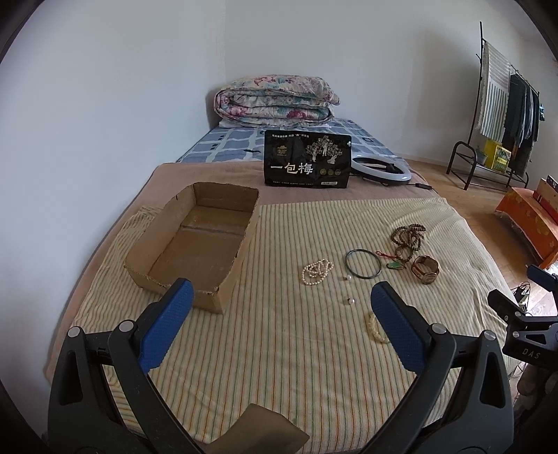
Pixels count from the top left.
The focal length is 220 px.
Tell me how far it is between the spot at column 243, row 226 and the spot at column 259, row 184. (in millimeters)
193
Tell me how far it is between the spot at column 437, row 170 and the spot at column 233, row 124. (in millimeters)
1930
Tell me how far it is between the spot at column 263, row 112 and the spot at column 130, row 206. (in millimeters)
945
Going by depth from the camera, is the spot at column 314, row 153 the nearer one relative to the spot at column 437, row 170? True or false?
true
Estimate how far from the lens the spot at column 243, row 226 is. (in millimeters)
431
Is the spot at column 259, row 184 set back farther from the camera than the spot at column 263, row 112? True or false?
false
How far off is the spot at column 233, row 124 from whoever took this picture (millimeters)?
1187
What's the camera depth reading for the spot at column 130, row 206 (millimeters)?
489
